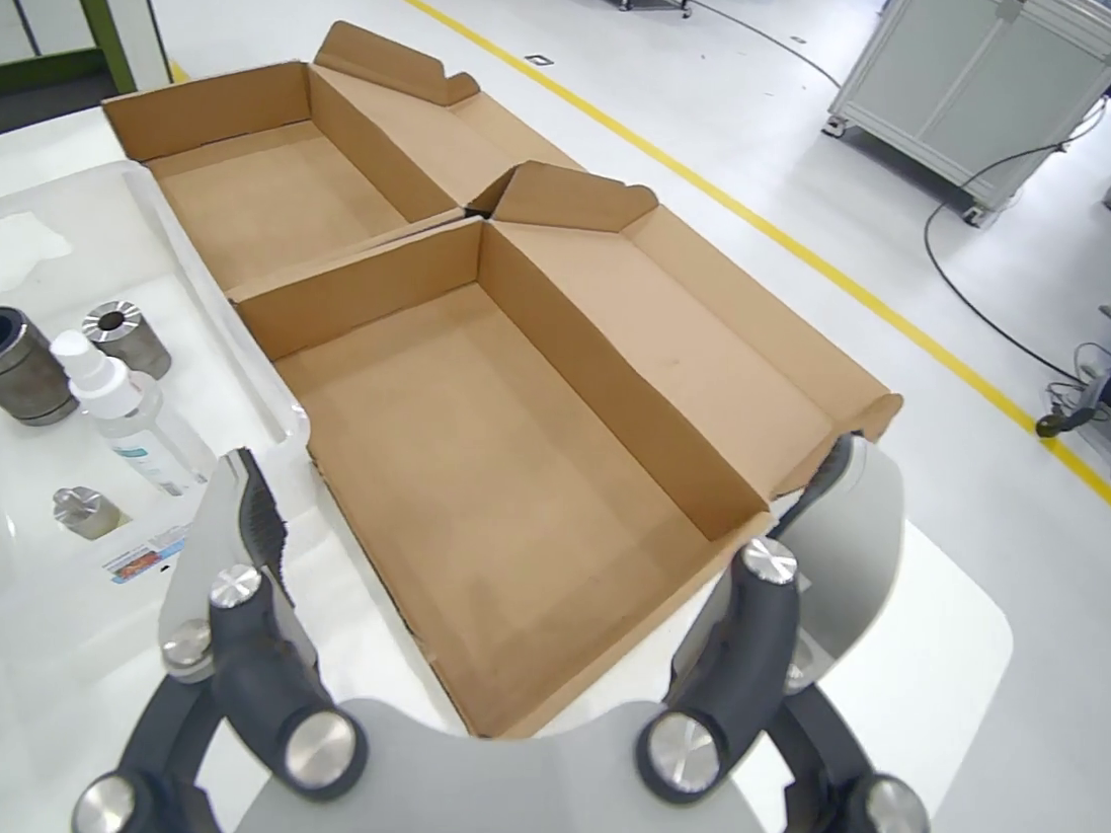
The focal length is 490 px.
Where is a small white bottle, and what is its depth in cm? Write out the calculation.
Position in the image: (124, 402)
Opposite edges: (101, 433), (158, 387)
Span in the image = √((158 - 101)² + (433 - 387)²) = 73 px
Real span ≈ 3.6 cm
Depth = focal length × real span / span in the image = 490 × 3.6 / 73 = 24.2 cm
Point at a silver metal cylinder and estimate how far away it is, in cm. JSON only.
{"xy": [115, 327], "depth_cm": 34.0}
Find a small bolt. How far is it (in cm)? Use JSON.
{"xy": [237, 584], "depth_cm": 8.2}
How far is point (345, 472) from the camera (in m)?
0.348
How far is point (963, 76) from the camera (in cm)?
200.0
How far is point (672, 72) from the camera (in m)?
2.600
